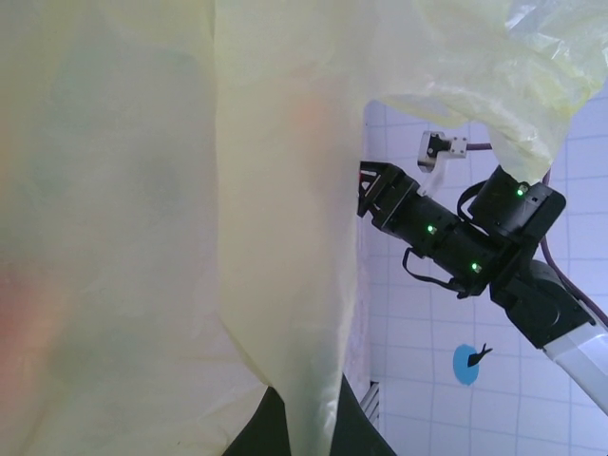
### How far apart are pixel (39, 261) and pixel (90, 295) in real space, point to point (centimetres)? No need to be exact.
3 centimeters.

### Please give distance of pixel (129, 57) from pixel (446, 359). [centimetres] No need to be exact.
77 centimeters.

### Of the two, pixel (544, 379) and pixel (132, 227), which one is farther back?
Pixel (544, 379).

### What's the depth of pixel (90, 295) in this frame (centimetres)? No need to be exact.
21 centimeters.

